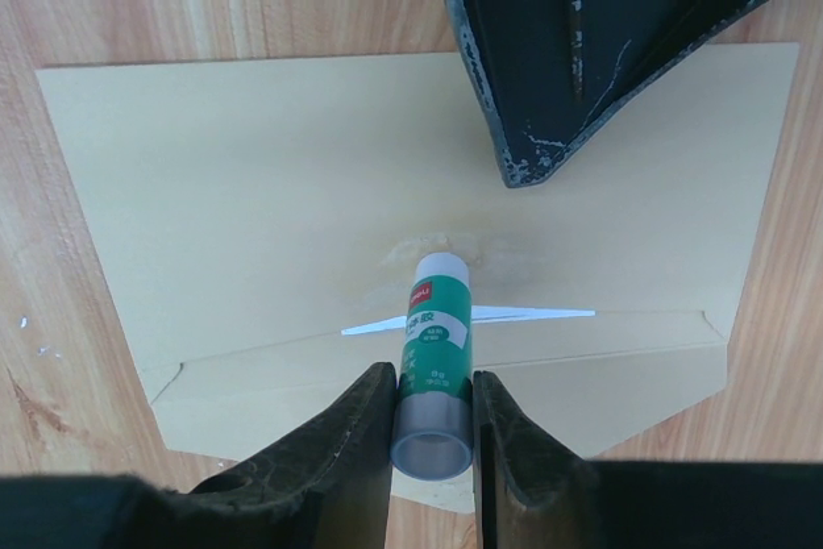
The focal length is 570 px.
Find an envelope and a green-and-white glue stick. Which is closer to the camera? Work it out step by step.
Envelope: pixel (281, 174), depth: about 16.9 cm
Green-and-white glue stick: pixel (431, 437), depth: about 12.6 cm
Comparison: 12.6 < 16.9
Closer to the camera: green-and-white glue stick
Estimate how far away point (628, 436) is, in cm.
24.5
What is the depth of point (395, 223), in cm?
18.1
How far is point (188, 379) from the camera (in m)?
0.197
